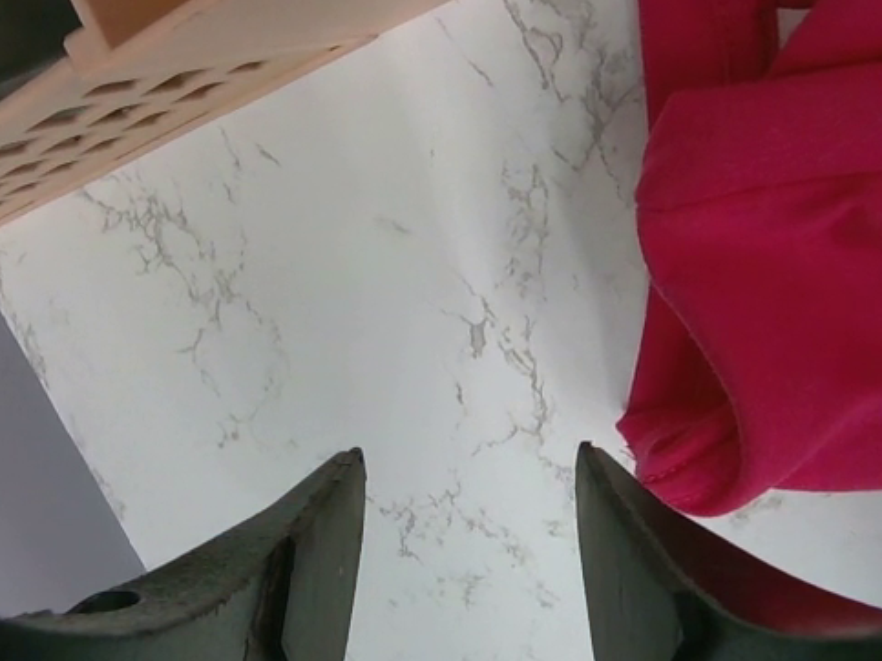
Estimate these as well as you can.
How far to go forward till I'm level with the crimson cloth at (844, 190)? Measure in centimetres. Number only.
4
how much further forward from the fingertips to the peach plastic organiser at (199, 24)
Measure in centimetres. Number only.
3
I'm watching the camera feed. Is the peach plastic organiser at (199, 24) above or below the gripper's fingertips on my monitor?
above
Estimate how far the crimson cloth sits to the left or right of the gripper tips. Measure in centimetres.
7 right
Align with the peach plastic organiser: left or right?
left
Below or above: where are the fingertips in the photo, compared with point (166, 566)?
above
